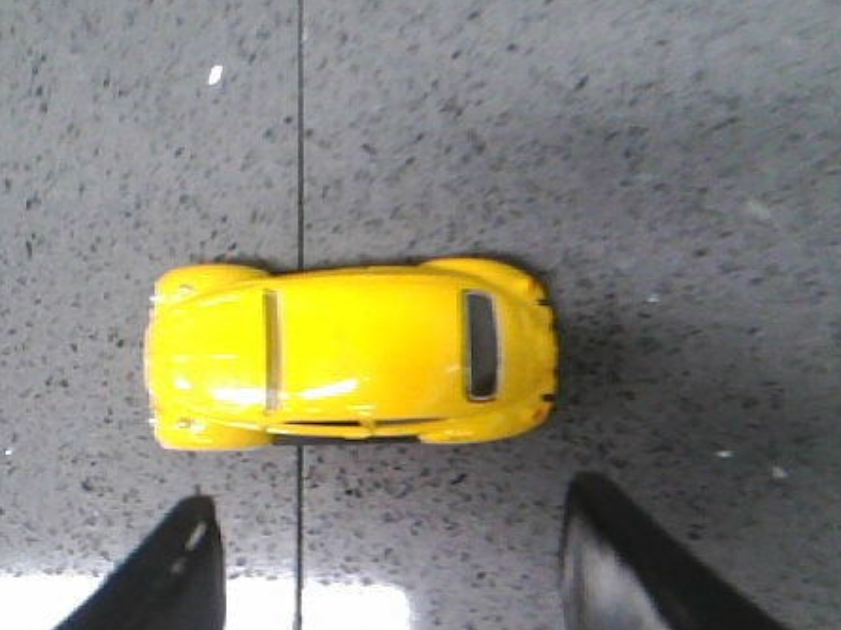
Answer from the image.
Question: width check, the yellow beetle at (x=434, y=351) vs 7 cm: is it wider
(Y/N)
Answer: N.

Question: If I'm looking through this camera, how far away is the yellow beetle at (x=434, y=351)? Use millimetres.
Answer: 216 mm from the camera.

